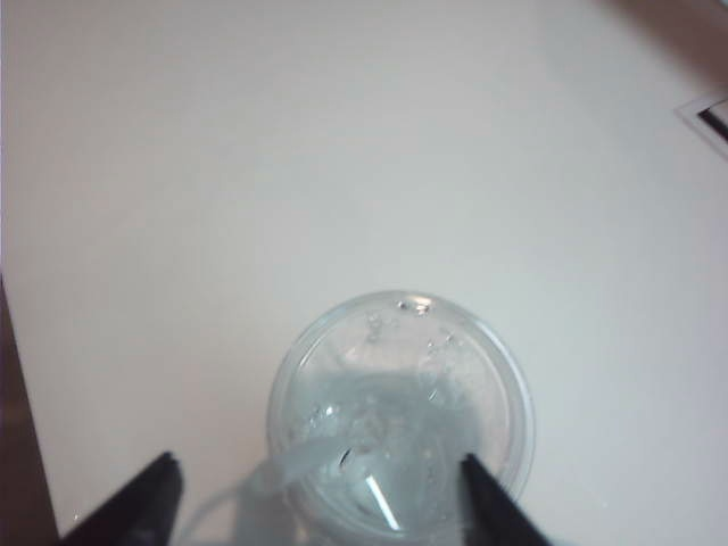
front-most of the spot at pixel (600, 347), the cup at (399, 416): cup at (399, 416)
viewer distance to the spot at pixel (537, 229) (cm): 39.4
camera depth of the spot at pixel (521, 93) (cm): 46.4
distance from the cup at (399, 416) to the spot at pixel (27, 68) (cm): 50.5
